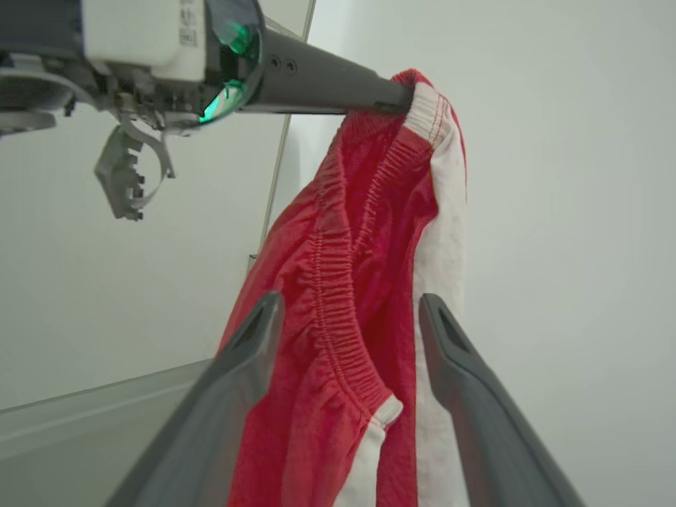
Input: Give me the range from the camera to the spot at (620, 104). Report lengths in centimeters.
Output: about 50.3 centimeters
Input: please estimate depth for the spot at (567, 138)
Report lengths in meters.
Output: about 0.555 meters
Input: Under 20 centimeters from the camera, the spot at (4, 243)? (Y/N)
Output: N
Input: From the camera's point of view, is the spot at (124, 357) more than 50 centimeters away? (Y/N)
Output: Y
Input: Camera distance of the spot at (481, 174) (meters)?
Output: about 0.663 meters
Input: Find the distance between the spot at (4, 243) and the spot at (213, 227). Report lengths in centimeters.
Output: about 34.8 centimeters
